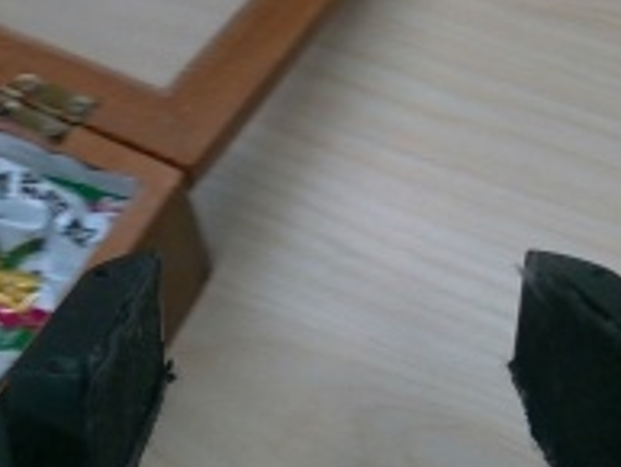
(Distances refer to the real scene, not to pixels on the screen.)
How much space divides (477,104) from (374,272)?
0.07 meters

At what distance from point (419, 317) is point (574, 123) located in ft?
0.27

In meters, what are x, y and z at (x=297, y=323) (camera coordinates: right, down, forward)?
(-0.004, 0.025, 0.192)

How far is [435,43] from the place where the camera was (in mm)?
239

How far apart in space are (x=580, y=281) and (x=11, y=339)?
10.9cm

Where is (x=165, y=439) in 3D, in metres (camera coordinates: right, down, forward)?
(-0.037, 0.053, 0.177)

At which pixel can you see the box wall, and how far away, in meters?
[185,262], 0.174 meters

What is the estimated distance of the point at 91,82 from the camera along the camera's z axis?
17.2 centimetres

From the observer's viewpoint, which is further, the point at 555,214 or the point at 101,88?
the point at 555,214

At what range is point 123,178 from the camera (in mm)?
154

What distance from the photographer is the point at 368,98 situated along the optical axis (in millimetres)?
229

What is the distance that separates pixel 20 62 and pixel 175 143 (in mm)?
51

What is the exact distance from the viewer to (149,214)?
14.8cm

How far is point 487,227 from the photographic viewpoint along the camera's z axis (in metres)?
0.20

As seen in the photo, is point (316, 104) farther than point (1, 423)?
Yes

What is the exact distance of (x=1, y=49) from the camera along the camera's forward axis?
0.18 meters

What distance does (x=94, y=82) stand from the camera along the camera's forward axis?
17.2 cm
